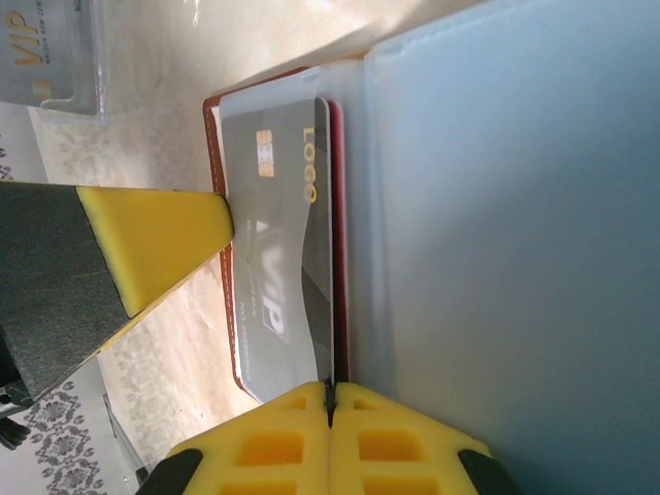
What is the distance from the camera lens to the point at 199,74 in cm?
13.5

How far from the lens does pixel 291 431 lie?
0.069 metres

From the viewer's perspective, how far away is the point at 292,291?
3.92 inches

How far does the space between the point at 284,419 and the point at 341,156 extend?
0.051 meters

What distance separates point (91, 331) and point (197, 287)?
8.4 cm

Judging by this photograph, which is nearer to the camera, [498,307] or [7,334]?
[498,307]

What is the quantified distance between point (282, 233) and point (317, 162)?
0.076 feet

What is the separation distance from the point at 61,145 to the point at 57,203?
36.2 cm

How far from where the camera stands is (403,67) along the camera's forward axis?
0.225ft

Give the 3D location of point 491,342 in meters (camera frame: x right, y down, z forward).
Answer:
(0.027, 0.015, 0.068)

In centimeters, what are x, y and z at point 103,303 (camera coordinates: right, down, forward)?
(-5.7, 1.3, 10.2)

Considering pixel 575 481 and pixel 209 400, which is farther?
pixel 209 400

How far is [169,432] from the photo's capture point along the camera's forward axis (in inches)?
12.31

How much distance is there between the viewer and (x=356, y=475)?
56 mm

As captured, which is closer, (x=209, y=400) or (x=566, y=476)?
(x=566, y=476)

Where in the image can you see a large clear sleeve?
(495, 206)

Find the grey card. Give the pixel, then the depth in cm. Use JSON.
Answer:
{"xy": [278, 268], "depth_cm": 10.3}

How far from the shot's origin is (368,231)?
0.264 feet

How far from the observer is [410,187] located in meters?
0.072
